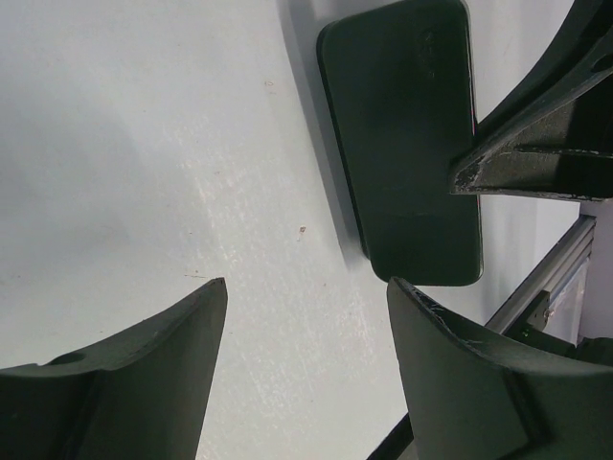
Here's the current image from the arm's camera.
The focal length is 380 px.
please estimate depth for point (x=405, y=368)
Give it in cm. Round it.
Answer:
12
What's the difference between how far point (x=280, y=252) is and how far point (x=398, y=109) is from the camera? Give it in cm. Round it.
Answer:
3
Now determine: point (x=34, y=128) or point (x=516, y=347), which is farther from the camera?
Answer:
point (x=34, y=128)
